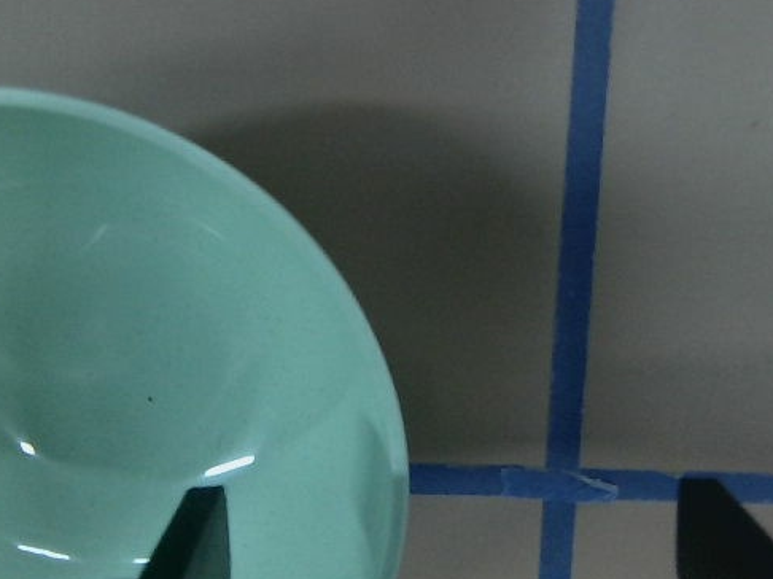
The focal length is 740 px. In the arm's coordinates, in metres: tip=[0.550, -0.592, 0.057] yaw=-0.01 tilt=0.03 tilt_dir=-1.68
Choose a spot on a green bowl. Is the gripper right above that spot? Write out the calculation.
Green bowl: pixel (116, 333)
Going straight down, the gripper lands at: (435, 406)
Offset right in the picture ~ -0.086 m
Offset up in the picture ~ 0.027 m
Picture right, in the arm's axes = (cos(yaw), sin(yaw)) = (cos(-0.01), sin(-0.01)) = (1.000, -0.010)
Picture up, in the arm's axes = (-sin(yaw), cos(yaw)) = (0.010, 1.000)
Move = offset right * picture right + offset up * picture up = -0.086 * (1.000, -0.010) + 0.027 * (0.010, 1.000) = (-0.086, 0.028) m
Goal = tip + move = (0.550, -0.592) + (-0.086, 0.028) = (0.464, -0.564) m
Length of the move = sqrt((-0.086)**2 + 0.028**2) = 0.090 m
Lined up (within 0.02 m)? 0.090 >= 0.02, so no
